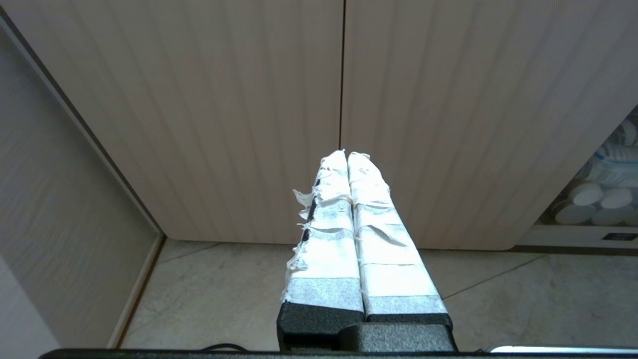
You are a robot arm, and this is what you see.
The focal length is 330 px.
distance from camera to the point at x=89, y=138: 594mm.
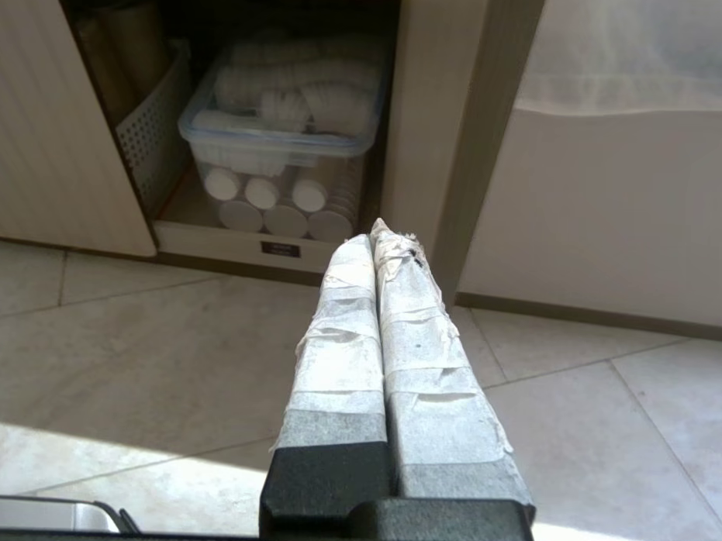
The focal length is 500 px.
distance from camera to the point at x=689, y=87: 578mm.
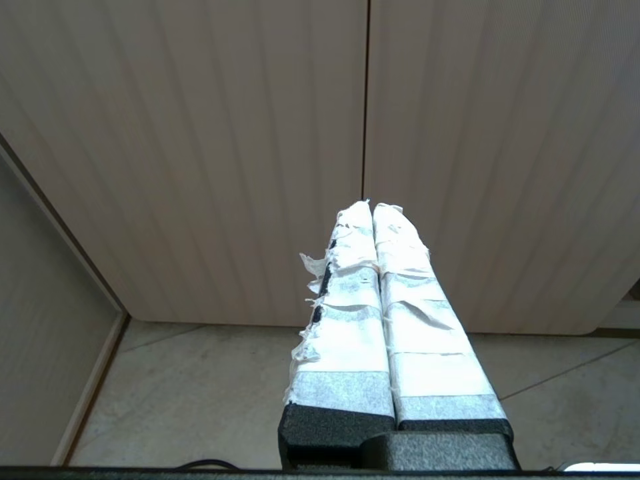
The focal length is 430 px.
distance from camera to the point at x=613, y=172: 487mm.
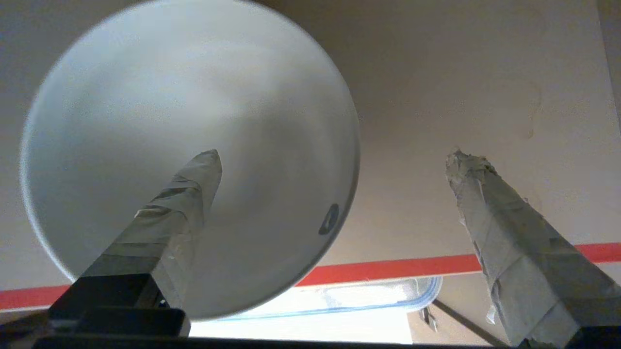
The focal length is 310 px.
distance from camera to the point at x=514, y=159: 178mm.
